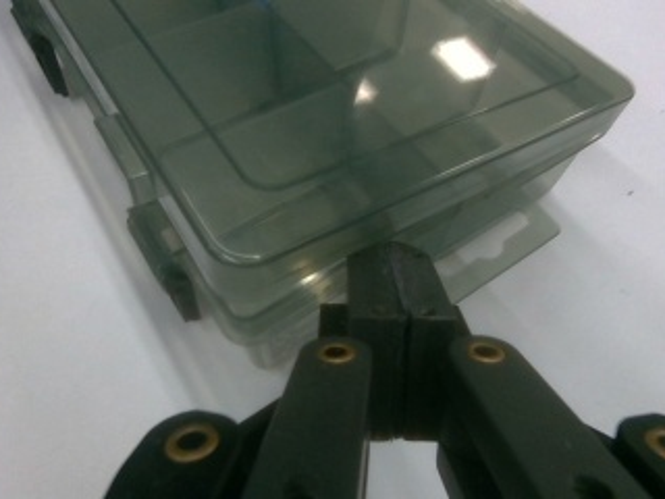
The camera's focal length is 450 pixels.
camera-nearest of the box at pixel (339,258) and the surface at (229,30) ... The box at pixel (339,258)
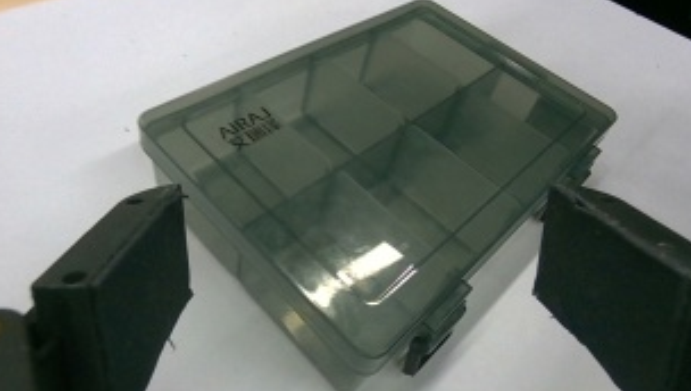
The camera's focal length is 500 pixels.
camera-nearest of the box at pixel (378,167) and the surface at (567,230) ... The surface at (567,230)
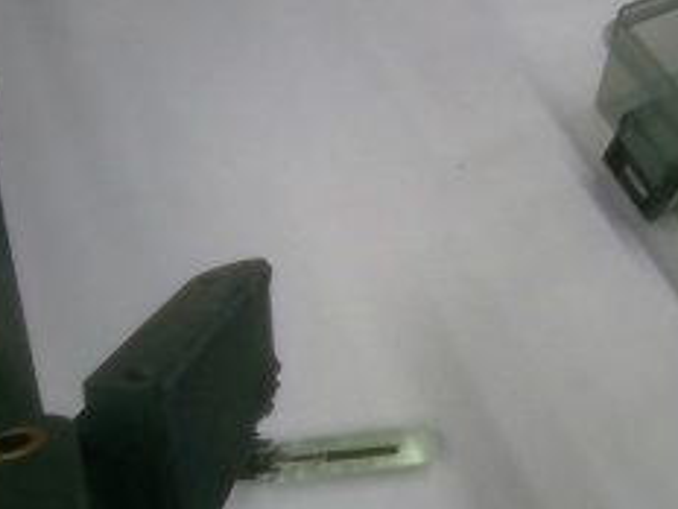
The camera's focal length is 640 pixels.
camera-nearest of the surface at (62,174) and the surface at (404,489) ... The surface at (404,489)
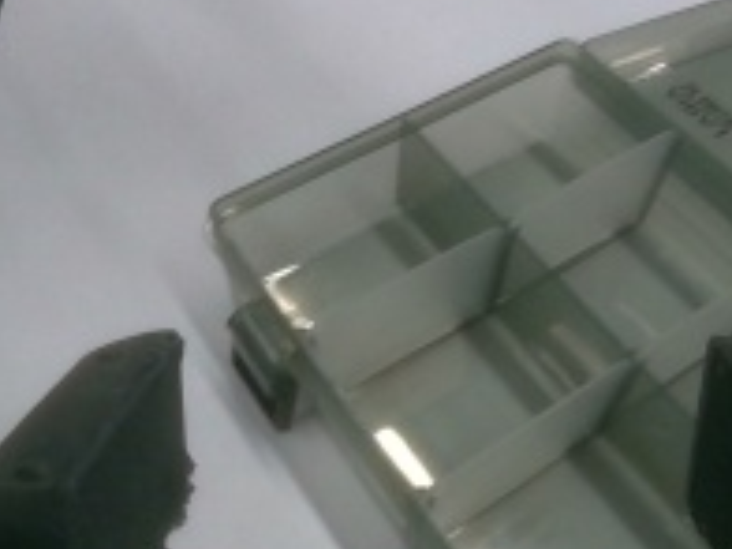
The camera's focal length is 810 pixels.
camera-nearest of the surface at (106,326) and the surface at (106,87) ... The surface at (106,326)
